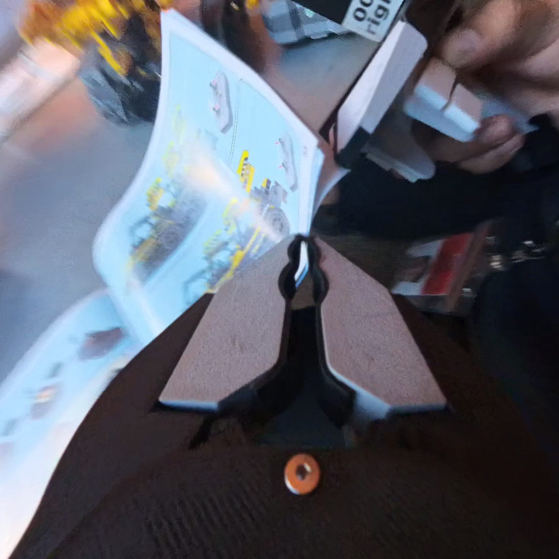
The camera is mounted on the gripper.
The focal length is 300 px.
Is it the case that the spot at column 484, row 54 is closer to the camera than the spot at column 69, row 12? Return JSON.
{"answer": true}
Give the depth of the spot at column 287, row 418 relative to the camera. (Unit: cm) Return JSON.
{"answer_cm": 24.1}
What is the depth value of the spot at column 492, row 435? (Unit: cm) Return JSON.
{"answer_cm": 5.7}
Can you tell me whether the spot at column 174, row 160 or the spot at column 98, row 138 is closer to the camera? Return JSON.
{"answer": "spot at column 174, row 160"}
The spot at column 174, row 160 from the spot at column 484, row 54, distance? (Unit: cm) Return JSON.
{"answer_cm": 19.8}
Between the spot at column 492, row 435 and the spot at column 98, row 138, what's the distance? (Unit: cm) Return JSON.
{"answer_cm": 42.9}
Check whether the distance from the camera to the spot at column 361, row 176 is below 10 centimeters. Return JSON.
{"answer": false}
